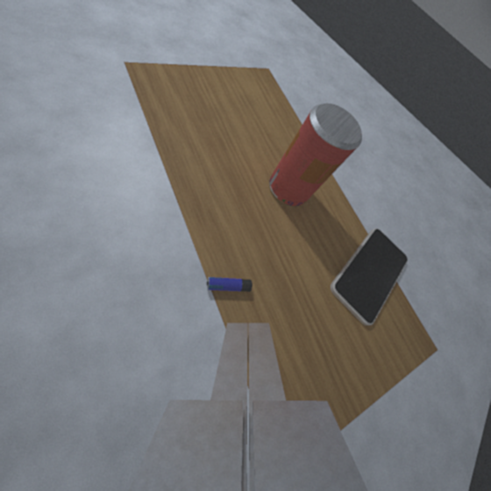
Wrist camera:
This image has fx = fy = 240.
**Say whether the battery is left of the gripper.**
yes

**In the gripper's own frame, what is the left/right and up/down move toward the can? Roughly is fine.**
0.07 m to the right / 0.14 m up

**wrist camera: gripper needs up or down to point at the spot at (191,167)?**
up

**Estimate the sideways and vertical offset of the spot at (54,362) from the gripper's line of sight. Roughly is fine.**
0.17 m to the left / 0.06 m down

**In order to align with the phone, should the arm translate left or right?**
right

